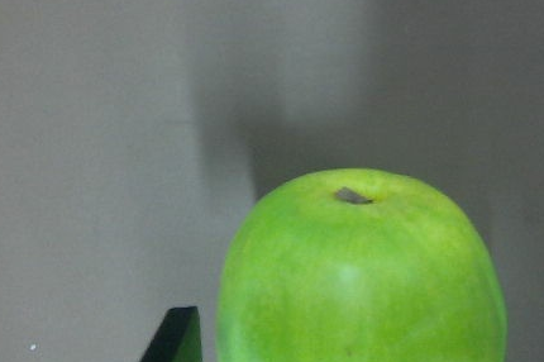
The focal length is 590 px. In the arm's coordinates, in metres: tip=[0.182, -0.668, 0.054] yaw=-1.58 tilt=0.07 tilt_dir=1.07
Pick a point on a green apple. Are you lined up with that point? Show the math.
Green apple: at (361, 300)
Where the gripper would land: (375, 317)
Error right in the image ≈ -0.004 m
Error up in the image ≈ 0.011 m
Image right, in the arm's axes = (cos(yaw), sin(yaw)) = (cos(-1.58), sin(-1.58)) = (-0.009, -1.000)
Image up, in the arm's axes = (-sin(yaw), cos(yaw)) = (1.000, -0.009)
Move = error right × image right + error up × image up = -0.004 × (-0.009, -1.000) + 0.011 × (1.000, -0.009) = (0.011, 0.004) m
Goal = tip + move = (0.182, -0.668) + (0.011, 0.004) = (0.193, -0.664) m
Distance to move = √(0.011² + 0.004²) = 0.012 m
Lined up (within 0.02 m)? 0.012 < 0.02, so yes
